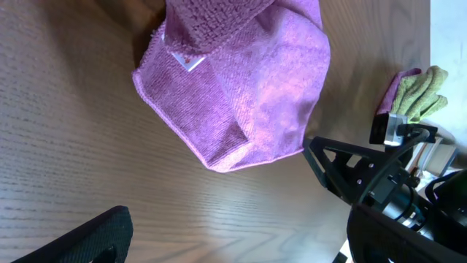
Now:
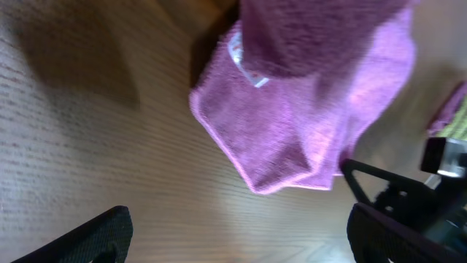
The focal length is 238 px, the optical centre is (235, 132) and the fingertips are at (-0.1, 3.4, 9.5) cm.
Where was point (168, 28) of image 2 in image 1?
[108, 24]
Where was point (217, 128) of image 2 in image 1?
[165, 110]
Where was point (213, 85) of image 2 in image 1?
[154, 72]
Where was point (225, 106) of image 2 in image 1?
[168, 90]
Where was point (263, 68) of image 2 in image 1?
[181, 49]
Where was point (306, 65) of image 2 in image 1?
[209, 44]
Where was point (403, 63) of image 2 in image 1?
[319, 51]
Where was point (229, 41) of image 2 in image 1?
[161, 34]
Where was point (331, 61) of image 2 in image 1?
[225, 40]
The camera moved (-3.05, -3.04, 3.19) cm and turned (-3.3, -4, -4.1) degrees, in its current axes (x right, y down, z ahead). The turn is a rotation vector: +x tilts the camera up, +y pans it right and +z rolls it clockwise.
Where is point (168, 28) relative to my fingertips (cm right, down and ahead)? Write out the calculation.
In image 1: (108, 24)
Lens distortion: small
Without the rotation = (108, 24) rotated by (3.3, 4, 4.1) degrees = (134, 3)
Parallax in x = 134 - 168 = -34 px
Pixels from centre = 134 - 235 = -101 px
Depth = (focal length * move right - pixels from centre * move ahead) / parallax = (238 * (-3.05) - (-101) * 3.19) / (-34) = (-725.9 - (-322.19)) / (-34) = -403.71 / (-34) = 11.9 cm
Right of the camera = (x - centre x) * depth / focal length = (168 - 235) * 11.9 / 238 = -3.4 cm
Down from the camera = (y - centre y) * depth / focal length = (28 - 132) * 11.9 / 238 = -5.2 cm
Offset = (right, down, depth) - fingertips = (-3.4, -5.2, 11.9) - (-0.1, 3.4, 9.5) = (-3.3, -8.6, 2.4) cm
Would closing now pinch that exact spot? no
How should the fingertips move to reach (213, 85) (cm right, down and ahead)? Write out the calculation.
In image 1: (154, 72)
Lens distortion: small
Without the rotation = (154, 72) rotated by (3.3, 4, 4.1) degrees = (176, 54)
Parallax in x = 176 - 213 = -37 px
Pixels from centre = 176 - 235 = -59 px
Depth = (focal length * move right - pixels from centre * move ahead) / parallax = (238 * (-3.05) - (-59) * 3.19) / (-37) = (-725.9 - (-188.21)) / (-37) = -537.69 / (-37) = 14.5 cm
Right of the camera = (x - centre x) * depth / focal length = (213 - 235) * 14.5 / 238 = -1.3 cm
Down from the camera = (y - centre y) * depth / focal length = (85 - 132) * 14.5 / 238 = -2.9 cm
Offset = (right, down, depth) - fingertips = (-1.3, -2.9, 14.5) - (-0.1, 3.4, 9.5) = (-1.2, -6.3, 5.0) cm
Would closing now pinch that exact spot? no
